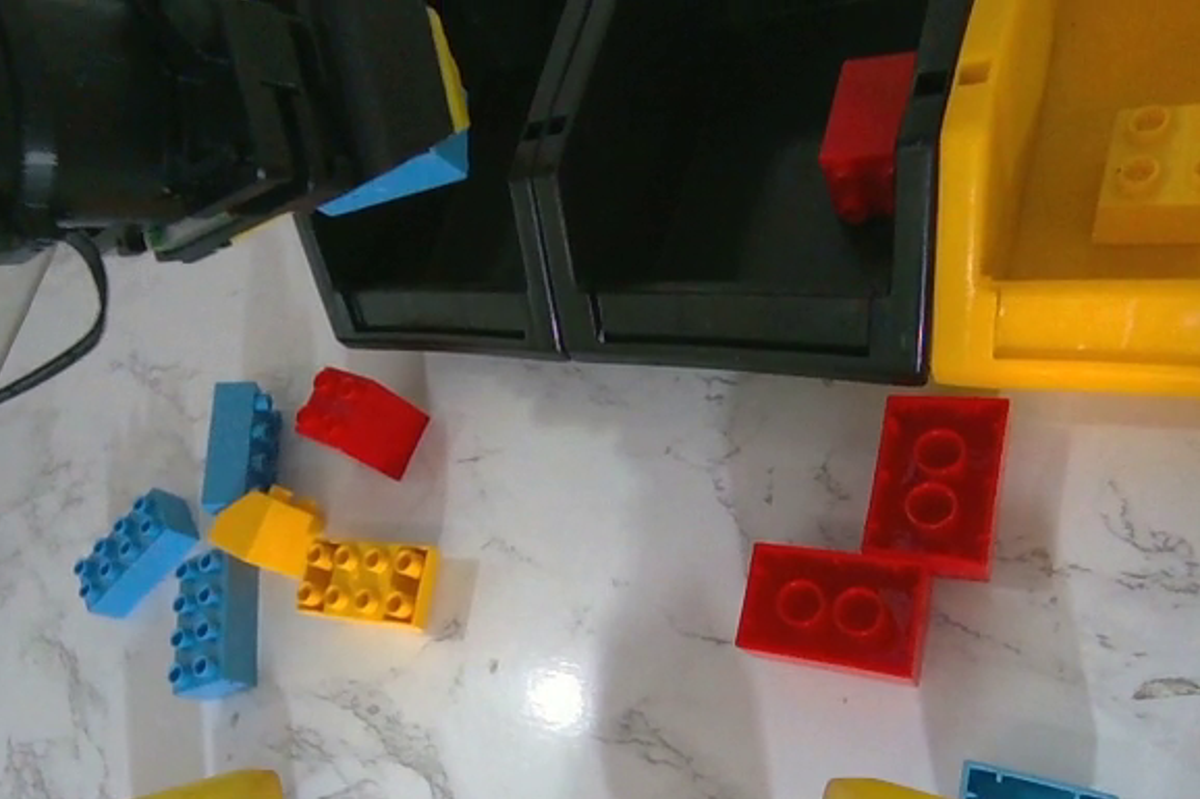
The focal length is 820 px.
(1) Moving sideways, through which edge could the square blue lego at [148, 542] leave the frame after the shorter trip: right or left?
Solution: Left.
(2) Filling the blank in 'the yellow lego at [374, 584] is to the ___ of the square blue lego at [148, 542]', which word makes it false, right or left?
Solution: Left.
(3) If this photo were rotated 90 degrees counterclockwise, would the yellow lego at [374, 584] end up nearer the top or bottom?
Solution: Bottom.
